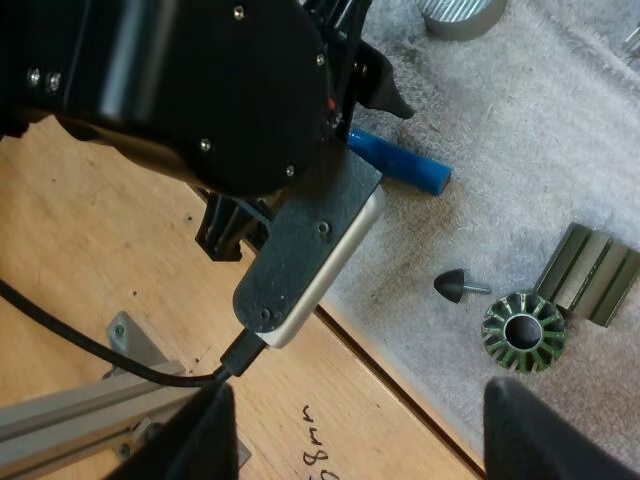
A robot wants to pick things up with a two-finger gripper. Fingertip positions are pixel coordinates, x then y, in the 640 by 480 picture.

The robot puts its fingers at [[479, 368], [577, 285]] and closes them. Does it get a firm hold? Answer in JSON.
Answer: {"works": true}

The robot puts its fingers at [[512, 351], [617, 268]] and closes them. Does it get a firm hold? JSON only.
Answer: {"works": false, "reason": "finger_hits_object"}

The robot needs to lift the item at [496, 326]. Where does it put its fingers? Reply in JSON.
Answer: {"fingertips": [[473, 297], [581, 359]]}

